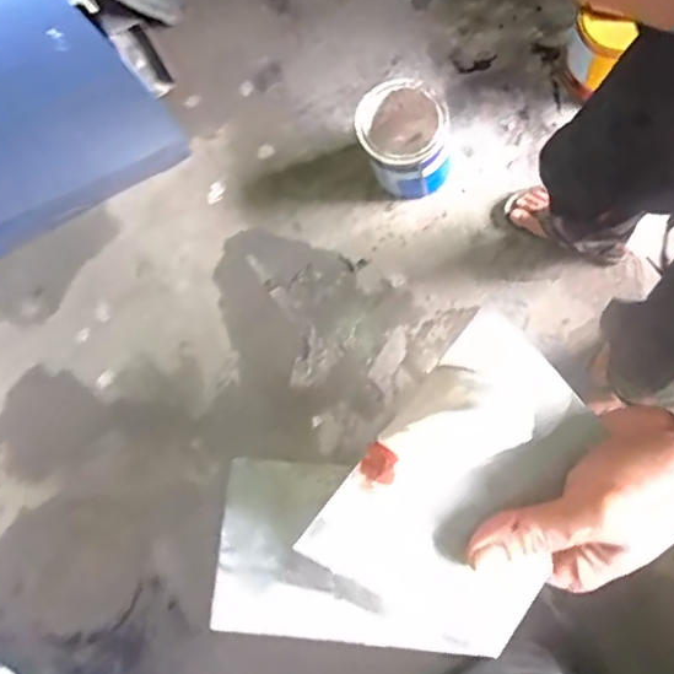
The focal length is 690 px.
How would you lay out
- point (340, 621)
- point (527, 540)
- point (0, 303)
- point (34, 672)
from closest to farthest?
point (527, 540) < point (340, 621) < point (34, 672) < point (0, 303)

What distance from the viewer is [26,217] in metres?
1.505

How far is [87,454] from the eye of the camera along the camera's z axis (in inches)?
59.28

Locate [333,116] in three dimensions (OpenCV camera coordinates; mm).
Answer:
(-5, -495, 1501)

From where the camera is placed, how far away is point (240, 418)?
1.472 meters

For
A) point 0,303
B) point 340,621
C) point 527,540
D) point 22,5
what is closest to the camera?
point 527,540

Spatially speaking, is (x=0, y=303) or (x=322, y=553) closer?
(x=322, y=553)

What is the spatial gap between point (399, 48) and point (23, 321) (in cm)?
101.5

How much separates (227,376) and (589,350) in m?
0.740

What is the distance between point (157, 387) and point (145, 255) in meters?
0.288

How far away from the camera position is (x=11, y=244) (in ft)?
5.129

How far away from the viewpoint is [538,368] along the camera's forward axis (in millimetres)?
330

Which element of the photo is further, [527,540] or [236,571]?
[236,571]

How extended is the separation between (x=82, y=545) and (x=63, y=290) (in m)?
0.536

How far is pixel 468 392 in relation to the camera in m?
0.323

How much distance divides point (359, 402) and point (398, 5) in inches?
35.71

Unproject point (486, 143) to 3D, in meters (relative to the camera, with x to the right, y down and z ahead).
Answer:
(0.327, -0.422, 1.425)

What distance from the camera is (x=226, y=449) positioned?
1.470 m

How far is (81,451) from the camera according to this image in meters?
1.508

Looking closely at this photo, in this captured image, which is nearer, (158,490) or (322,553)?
(322,553)

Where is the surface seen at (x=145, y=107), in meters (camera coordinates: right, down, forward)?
(-0.376, -0.461, 1.388)

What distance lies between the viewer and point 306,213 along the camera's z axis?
1.511m

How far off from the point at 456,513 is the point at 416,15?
1.441 meters
